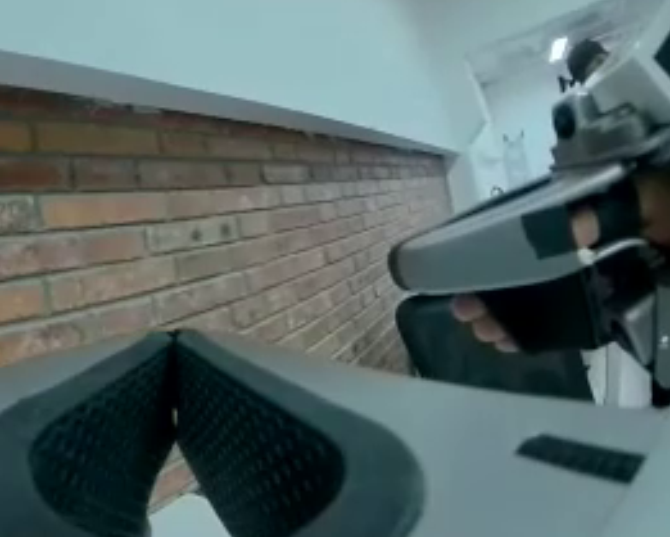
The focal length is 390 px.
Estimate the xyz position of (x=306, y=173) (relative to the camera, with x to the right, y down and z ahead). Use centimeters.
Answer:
(-7.0, -25.8, 106.9)

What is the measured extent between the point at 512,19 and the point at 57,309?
329.2cm

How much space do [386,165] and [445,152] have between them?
3.325 feet

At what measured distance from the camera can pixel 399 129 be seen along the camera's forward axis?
145.5 cm

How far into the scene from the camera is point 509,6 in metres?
2.558

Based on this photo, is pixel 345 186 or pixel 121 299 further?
pixel 345 186

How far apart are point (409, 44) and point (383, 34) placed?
0.549 metres

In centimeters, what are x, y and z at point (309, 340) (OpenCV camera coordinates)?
(-5.9, 17.7, 100.5)

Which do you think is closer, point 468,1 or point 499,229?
point 499,229

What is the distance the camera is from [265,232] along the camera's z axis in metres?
0.871

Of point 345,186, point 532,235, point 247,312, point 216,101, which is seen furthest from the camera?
point 345,186

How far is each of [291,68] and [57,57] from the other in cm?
56.8

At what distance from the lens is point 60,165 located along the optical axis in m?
0.434

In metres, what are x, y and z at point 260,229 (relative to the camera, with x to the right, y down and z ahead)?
(-0.159, -0.082, 0.856)

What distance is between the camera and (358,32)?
127.5 cm

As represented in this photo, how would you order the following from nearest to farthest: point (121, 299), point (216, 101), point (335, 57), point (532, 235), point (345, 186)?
point (532, 235) → point (121, 299) → point (216, 101) → point (335, 57) → point (345, 186)

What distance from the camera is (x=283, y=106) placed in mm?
736

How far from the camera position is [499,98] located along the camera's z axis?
632.8 cm

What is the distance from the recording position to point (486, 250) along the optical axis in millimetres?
163

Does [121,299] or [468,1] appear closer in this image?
[121,299]

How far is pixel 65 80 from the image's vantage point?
1.181ft

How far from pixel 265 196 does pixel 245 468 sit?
82.8 cm

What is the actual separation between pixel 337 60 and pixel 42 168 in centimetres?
89.3
